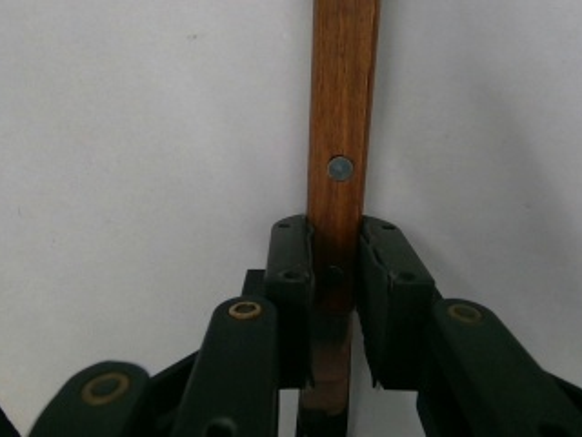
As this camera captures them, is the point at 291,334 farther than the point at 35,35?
No

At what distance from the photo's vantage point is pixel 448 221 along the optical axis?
0.107 m

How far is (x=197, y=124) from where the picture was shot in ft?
0.352

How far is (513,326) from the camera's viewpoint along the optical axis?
10.9cm

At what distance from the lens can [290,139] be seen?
10.7cm

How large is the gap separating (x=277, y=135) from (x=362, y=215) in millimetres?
35

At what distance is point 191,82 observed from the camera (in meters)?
0.106

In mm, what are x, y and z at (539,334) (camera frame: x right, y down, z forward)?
(69, 32, 109)

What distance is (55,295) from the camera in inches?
4.44

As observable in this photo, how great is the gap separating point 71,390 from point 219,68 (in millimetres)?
83

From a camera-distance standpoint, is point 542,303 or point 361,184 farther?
point 542,303

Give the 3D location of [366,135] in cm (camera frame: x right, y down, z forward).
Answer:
(1.6, -1.7, 8.2)

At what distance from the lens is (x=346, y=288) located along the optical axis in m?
0.088

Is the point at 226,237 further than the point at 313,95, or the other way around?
the point at 226,237

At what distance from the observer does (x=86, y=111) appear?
108 millimetres

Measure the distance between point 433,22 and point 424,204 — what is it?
0.157ft

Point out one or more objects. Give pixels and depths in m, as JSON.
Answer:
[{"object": "brown wooden handle", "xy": [342, 117], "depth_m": 0.080}]

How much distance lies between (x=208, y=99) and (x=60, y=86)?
0.041 m
